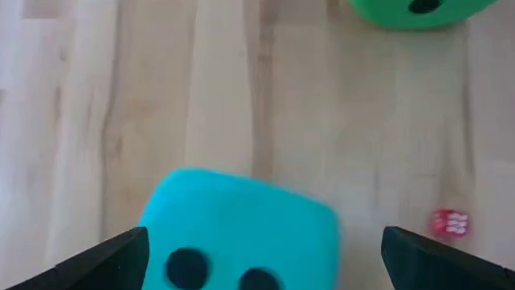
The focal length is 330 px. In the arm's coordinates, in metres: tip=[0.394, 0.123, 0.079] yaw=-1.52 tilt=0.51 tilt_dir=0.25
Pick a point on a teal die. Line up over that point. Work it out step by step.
Teal die: at (240, 270)
Spot straight below the gripper: (268, 237)
Gap right in the image ≈ -0.011 m
Gap up in the image ≈ -0.011 m
Image right, in the arm's axes = (cos(yaw), sin(yaw)) = (cos(-1.52), sin(-1.52)) = (0.051, -0.999)
Image up, in the arm's axes = (-sin(yaw), cos(yaw)) = (0.999, 0.051)
Move = gap right × image right + gap up × image up = -0.011 × (0.051, -0.999) + (-0.011) × (0.999, 0.051) = (-0.012, 0.010) m
Goal = tip + move = (0.394, 0.123) + (-0.012, 0.010) = (0.382, 0.133) m
Distance to move = √((-0.012)² + 0.010²) = 0.016 m
Lined up already (within 0.02 m)? 0.016 < 0.02, so yes
